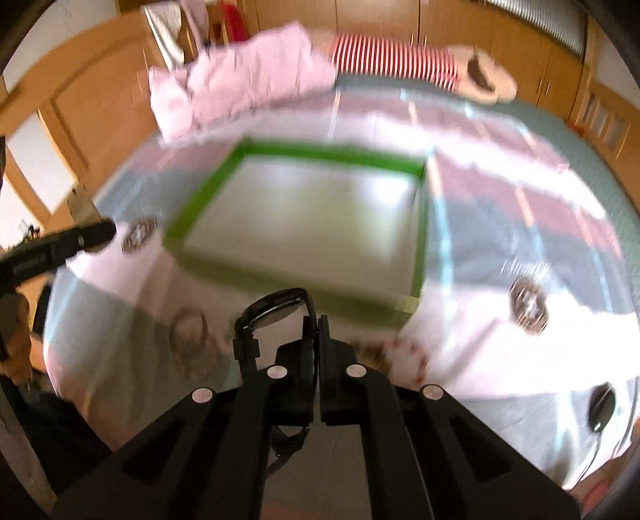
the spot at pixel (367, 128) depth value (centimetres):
48.3
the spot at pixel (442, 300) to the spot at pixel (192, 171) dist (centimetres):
51.1
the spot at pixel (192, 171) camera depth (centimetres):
45.2
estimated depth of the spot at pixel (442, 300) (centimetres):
25.7
